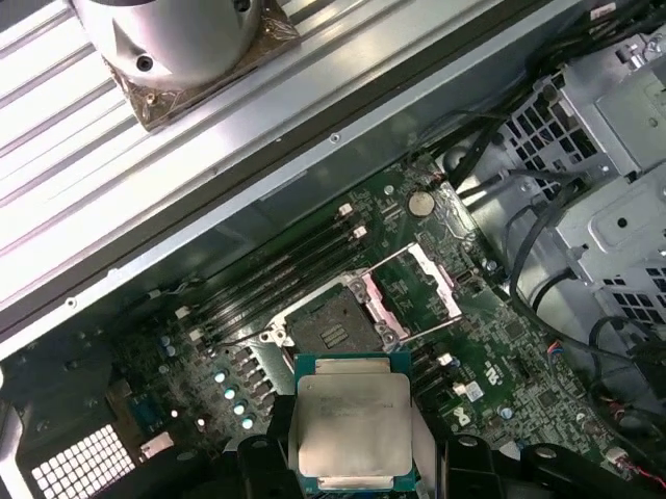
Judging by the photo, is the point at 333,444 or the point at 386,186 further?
the point at 386,186

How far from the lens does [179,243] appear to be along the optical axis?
7.18 inches

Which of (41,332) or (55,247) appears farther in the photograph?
(55,247)

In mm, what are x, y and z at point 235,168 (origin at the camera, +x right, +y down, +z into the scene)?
(-42, -38, 182)

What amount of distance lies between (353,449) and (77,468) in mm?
188

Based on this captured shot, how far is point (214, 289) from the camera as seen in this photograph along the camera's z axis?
0.327m

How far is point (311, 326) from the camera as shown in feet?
1.058

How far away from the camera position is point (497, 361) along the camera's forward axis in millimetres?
321

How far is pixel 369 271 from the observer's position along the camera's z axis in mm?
325

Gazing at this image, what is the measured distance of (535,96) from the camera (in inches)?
11.00

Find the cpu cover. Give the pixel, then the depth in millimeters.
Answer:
(435, 281), 318 millimeters

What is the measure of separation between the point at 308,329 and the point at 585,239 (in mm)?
198

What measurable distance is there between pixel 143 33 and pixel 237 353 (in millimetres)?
247

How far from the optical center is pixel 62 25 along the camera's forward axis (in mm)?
374

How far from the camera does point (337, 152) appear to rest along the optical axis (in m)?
0.187

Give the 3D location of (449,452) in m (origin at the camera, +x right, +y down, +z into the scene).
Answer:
(0.031, 0.052, 0.107)

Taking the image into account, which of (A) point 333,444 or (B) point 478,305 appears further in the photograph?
(B) point 478,305

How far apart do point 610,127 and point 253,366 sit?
29.2 centimetres
